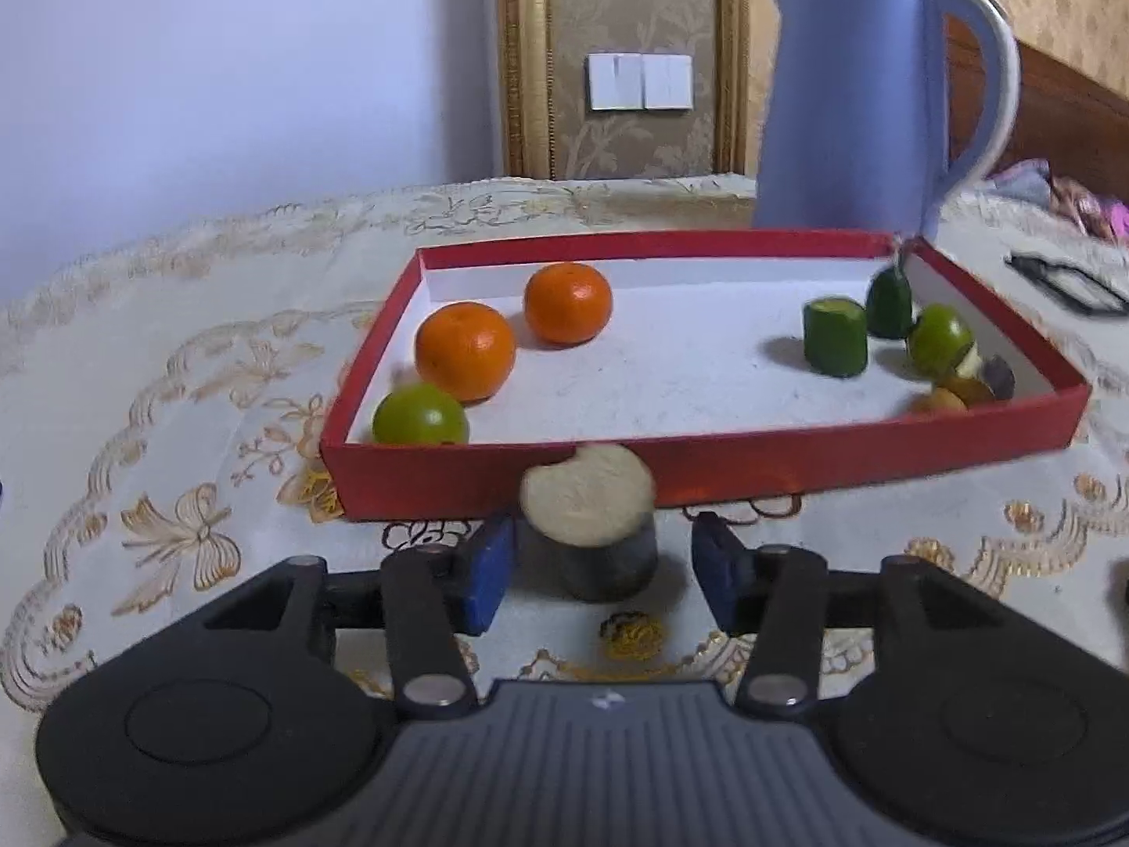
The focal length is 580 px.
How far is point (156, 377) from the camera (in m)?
0.272
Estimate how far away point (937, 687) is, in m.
0.054
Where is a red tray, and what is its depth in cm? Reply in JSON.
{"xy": [702, 465], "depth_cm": 18.5}
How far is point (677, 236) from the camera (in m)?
0.343
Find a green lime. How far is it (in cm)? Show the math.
Position in the image: (420, 417)
Edge pixels: (374, 413), (465, 413)
Span in pixels = 465 - 374 = 91 px
Physical span ≈ 3.3 cm
Distance = focal length · physical span / span in pixels = 580 · 3.3 / 91 = 21.0 cm
